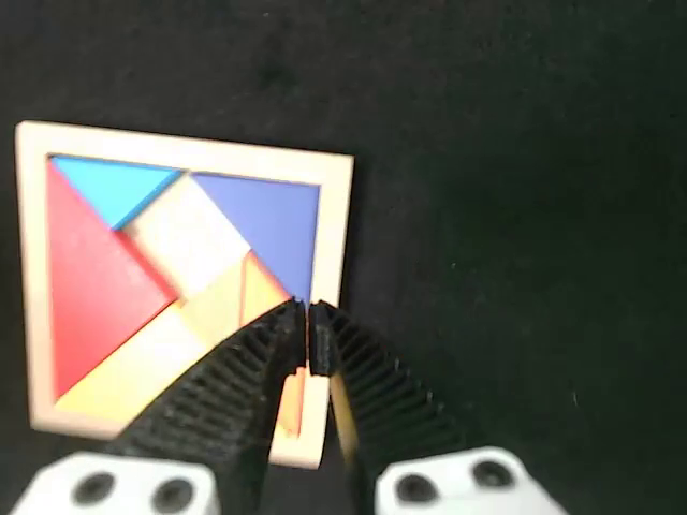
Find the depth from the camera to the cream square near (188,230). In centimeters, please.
The camera is 18.6 centimetres from the cream square near (188,230).

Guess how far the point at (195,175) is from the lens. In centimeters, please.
Around 17.9 centimetres.

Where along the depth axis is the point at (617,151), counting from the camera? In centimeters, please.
I'd say 17.1 centimetres.

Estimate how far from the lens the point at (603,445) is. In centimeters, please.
It's 19.7 centimetres away.

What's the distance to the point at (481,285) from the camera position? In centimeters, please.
Maybe 18.5 centimetres.

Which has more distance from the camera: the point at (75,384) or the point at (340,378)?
The point at (75,384) is more distant.

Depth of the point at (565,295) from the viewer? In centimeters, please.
About 18.4 centimetres.

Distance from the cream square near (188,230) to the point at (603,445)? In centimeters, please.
Around 18.6 centimetres, point to point.

